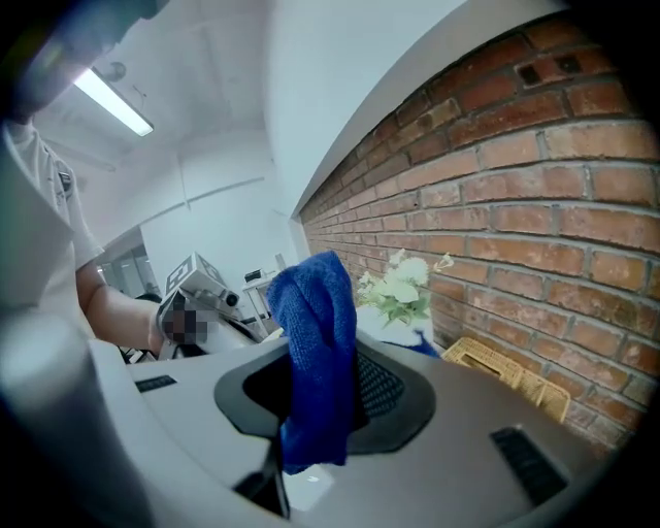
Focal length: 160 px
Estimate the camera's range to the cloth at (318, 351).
About 7.7 cm.
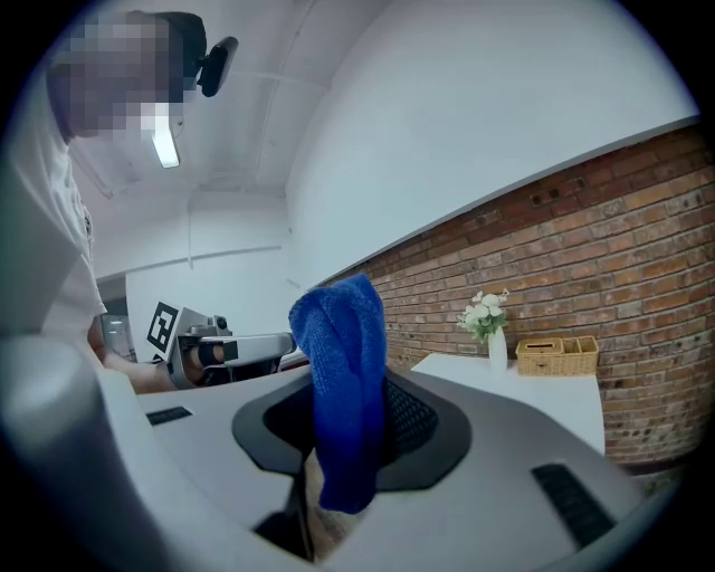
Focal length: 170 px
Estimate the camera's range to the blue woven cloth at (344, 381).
About 8.1 cm.
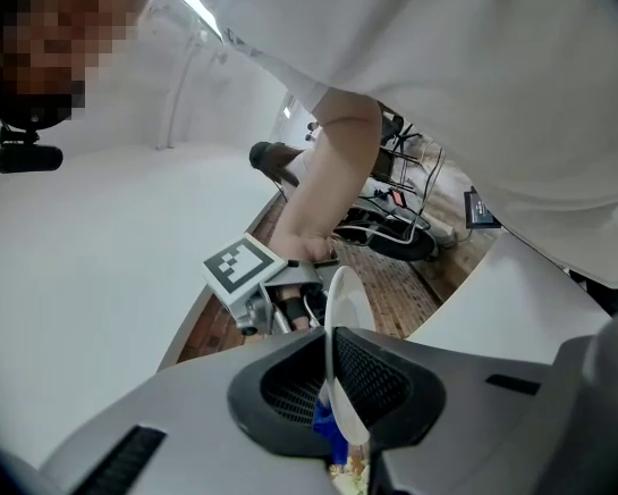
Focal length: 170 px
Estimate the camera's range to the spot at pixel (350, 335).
About 9.3 cm.
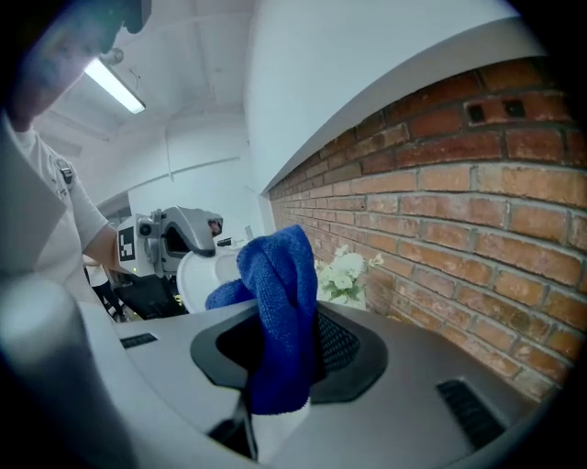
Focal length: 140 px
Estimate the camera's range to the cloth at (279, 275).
About 9.1 cm.
